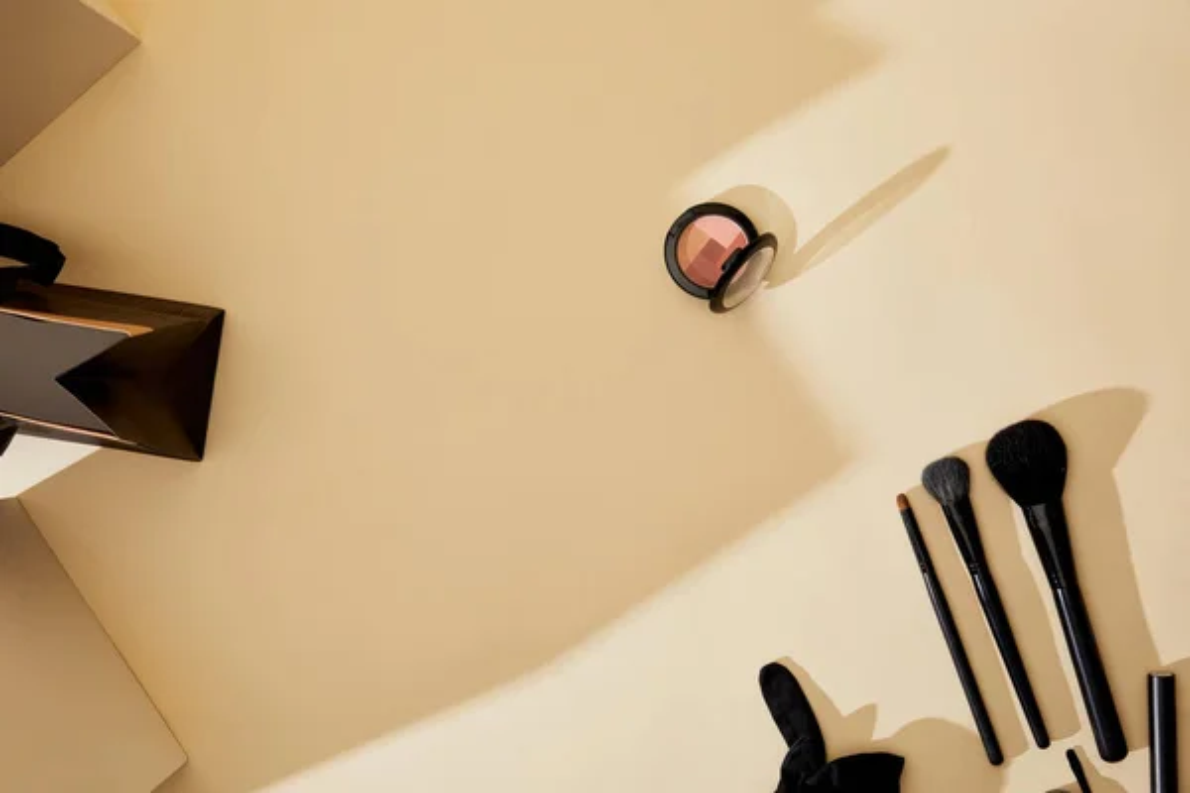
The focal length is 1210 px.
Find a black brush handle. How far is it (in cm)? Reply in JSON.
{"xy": [952, 639], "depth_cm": 65.8}
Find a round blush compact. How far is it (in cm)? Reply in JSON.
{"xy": [718, 254], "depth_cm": 67.3}
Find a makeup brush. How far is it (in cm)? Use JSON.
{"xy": [1052, 536], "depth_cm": 64.4}
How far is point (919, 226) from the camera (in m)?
0.655
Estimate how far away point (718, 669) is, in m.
0.687
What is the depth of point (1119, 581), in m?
0.648
